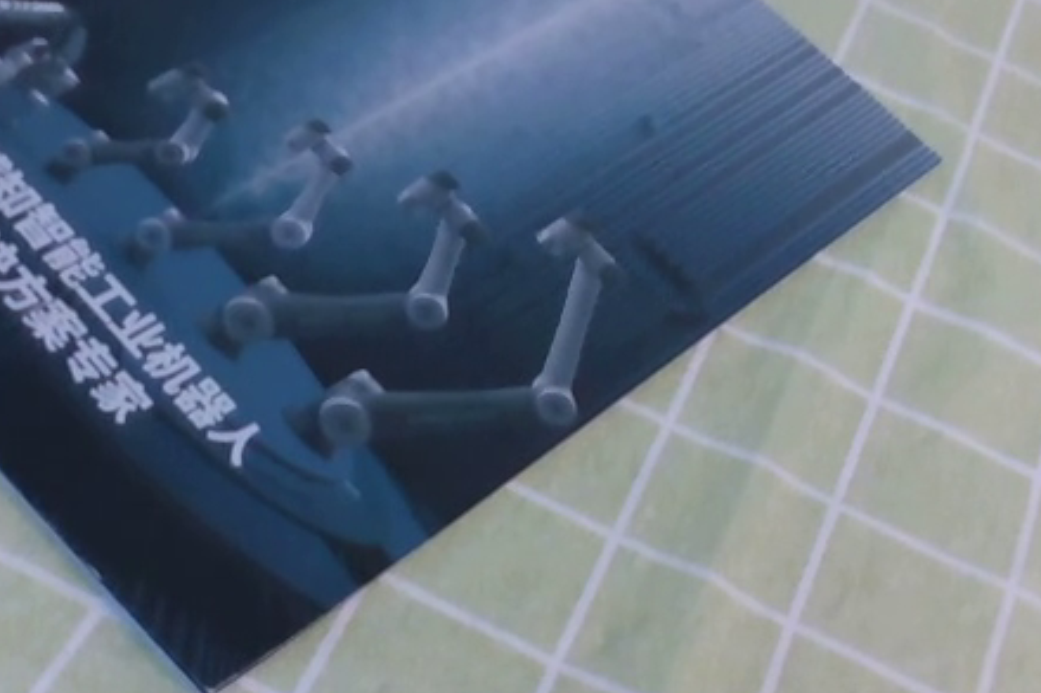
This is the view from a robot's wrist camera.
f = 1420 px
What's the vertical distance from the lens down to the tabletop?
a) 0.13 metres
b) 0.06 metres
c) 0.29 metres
c
